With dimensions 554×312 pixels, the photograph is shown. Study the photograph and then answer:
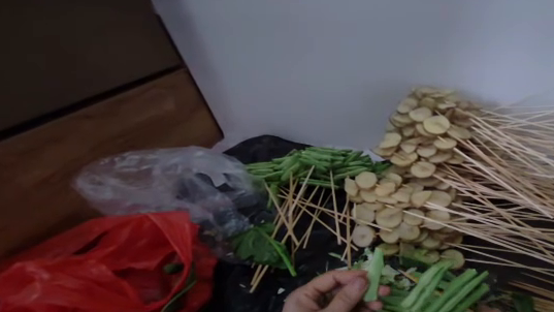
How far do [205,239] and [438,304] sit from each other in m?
0.352

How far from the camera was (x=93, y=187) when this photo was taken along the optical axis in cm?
49.5

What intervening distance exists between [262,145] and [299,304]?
0.460m

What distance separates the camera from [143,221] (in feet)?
1.363

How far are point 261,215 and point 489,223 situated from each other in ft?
1.092

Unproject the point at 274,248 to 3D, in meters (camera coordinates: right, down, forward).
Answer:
(-0.002, 0.155, 0.416)

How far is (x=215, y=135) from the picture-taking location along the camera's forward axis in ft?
2.610

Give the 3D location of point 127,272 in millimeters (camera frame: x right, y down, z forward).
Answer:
(-150, 167, 397)

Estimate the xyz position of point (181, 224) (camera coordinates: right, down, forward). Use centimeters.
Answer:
(-10.1, 10.6, 41.5)

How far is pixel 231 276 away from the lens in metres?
0.429

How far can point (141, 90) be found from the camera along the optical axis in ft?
2.024

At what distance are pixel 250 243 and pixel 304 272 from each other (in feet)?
0.312

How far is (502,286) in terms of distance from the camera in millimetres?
301

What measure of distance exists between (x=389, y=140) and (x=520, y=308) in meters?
0.311

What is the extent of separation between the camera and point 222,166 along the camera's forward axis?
0.499 m

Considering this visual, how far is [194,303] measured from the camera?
377 millimetres

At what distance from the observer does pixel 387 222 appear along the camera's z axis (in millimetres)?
377
